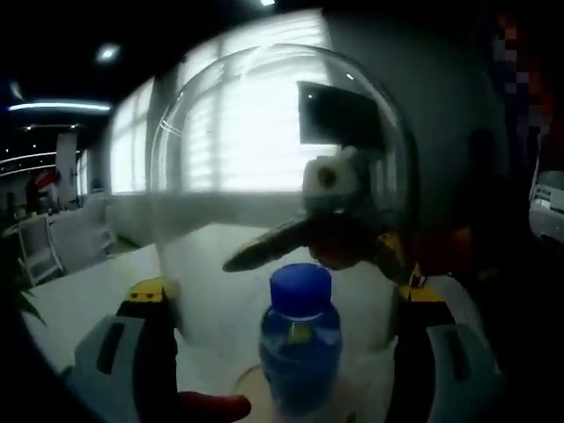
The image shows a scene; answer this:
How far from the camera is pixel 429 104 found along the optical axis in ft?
2.886

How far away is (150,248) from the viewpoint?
66.4 cm

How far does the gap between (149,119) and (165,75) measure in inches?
26.45

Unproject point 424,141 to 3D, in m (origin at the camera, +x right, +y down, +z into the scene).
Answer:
(0.925, -0.426, 0.943)

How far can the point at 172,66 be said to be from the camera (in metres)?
1.650

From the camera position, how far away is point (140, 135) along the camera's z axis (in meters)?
1.929

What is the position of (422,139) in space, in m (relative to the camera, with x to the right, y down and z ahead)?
(0.914, -0.437, 0.947)

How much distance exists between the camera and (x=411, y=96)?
3.034 feet

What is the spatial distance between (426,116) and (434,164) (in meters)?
0.341

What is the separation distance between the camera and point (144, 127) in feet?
6.211

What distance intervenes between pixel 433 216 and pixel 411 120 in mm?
663

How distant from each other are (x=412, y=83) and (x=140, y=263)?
1.874 m

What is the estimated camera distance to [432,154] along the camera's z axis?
3.054 feet

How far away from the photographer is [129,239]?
230.2 centimetres

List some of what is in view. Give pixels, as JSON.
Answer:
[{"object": "white tabletop", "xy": [78, 295]}]
